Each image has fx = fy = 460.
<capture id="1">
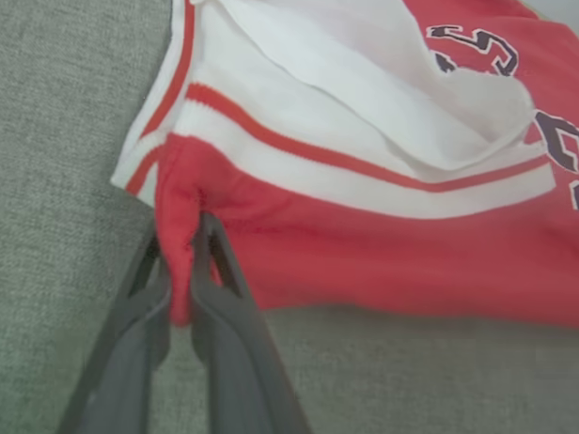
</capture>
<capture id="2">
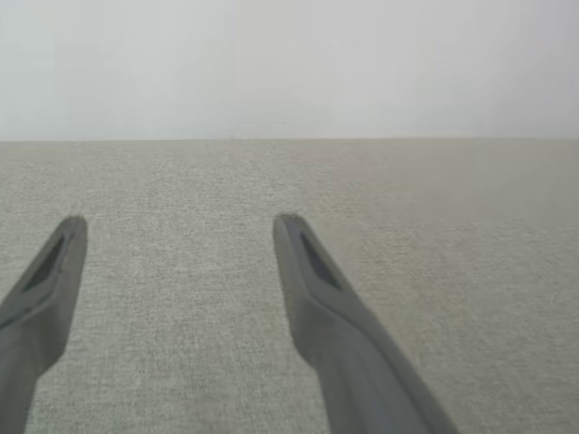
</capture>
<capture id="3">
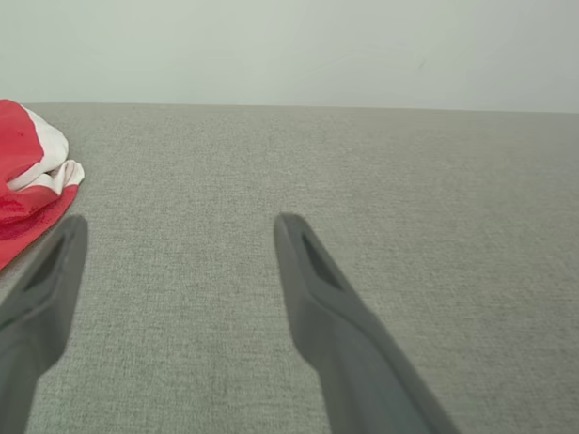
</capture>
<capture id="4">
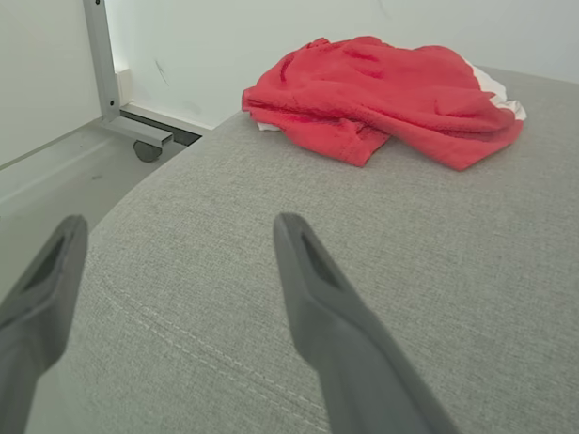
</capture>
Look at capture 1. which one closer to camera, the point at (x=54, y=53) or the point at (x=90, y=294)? The nearer one is the point at (x=90, y=294).
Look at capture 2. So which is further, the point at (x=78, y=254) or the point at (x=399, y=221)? My answer is the point at (x=399, y=221).
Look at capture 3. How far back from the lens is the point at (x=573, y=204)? Around 347 mm.
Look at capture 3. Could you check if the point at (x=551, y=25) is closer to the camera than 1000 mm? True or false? True.
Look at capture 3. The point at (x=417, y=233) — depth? It's 296 mm away.
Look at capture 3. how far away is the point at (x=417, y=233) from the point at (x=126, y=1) 468 mm
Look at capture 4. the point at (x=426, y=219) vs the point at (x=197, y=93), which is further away Farther: the point at (x=197, y=93)
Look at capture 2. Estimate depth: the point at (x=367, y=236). It's about 281 mm away.
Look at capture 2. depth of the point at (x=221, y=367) Its depth is about 184 mm.
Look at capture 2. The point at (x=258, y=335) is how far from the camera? Maybe 202 mm.
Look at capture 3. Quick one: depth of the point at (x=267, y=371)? The depth is 208 mm.
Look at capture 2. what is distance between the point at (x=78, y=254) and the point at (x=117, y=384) Looks like 98 mm.
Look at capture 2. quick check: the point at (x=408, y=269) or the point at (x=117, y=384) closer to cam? The point at (x=117, y=384).
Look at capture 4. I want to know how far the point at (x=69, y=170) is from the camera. 929 mm.
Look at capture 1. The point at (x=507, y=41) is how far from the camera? I'd say 292 mm.
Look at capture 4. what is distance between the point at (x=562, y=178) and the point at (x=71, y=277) They're about 354 mm apart.
